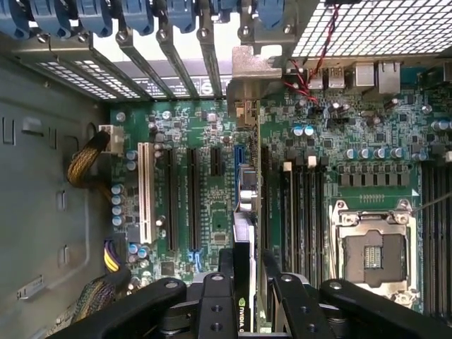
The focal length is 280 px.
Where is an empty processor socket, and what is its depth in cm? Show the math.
Location: (371, 251)
Endpoints: (333, 254), (416, 253)
Apparent span = √((416 - 333)² + (254 - 253)²) = 83 px
Real span ≈ 7.4 cm
Distance = focal length · real span / apparent span = 280 · 7.4 / 83 = 25.0 cm
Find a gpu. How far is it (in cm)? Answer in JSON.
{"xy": [244, 229], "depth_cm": 15.5}
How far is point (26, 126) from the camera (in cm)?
15.9
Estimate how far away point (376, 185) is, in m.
0.241
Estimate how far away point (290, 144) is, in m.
0.242
